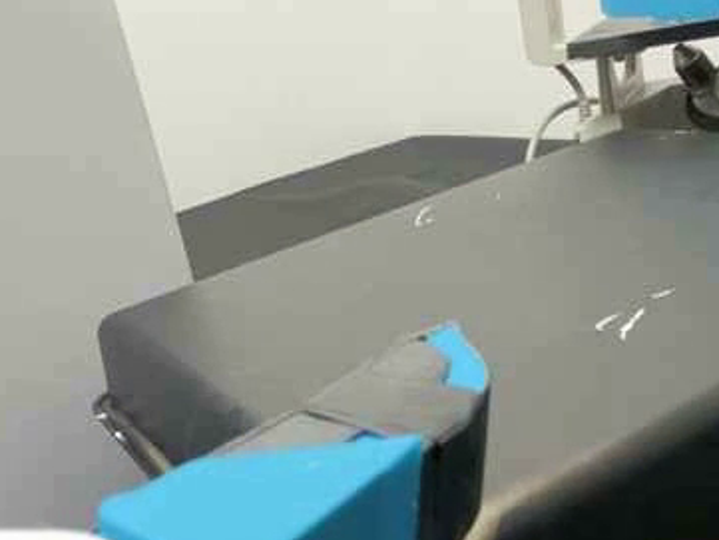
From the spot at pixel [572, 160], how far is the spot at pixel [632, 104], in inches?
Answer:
About 6 inches
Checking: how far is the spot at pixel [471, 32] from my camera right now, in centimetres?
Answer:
About 127 centimetres
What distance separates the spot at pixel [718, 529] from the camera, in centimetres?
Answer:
About 24 centimetres
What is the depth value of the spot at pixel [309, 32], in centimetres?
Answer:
About 132 centimetres
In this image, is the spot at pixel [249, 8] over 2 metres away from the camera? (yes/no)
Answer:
No
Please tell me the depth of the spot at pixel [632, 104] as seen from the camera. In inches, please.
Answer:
About 26 inches
